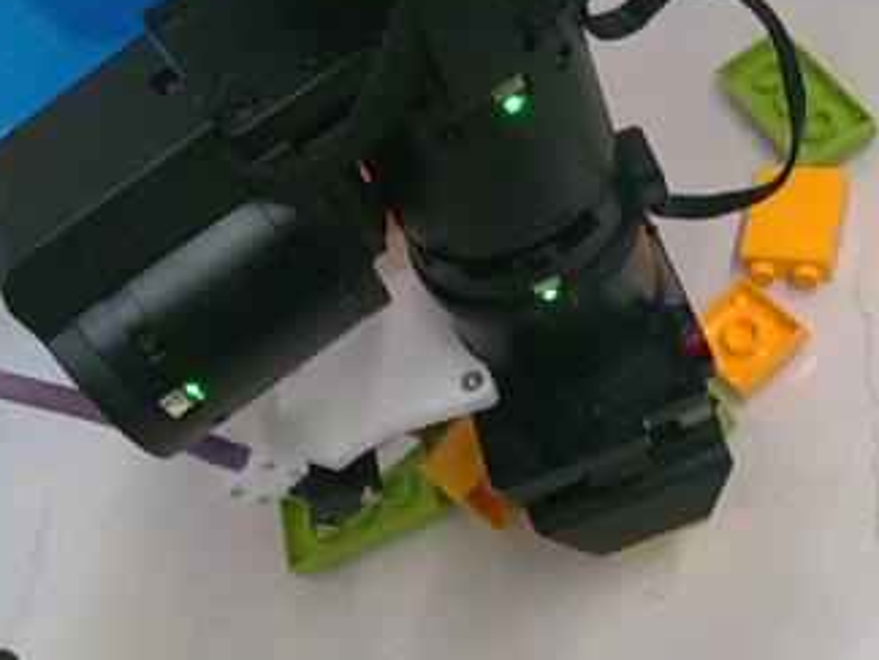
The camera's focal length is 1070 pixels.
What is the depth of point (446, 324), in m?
0.286
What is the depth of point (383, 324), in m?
0.288
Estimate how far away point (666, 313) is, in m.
0.288
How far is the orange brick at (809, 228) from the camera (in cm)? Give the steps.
True size ≈ 3.4 cm
Endpoints: (747, 228), (845, 228)
Apparent size = 845 - 747 = 98 px
Distance from the camera = focal length · true size / apparent size = 1070 · 3.4 / 98 = 37.1 cm
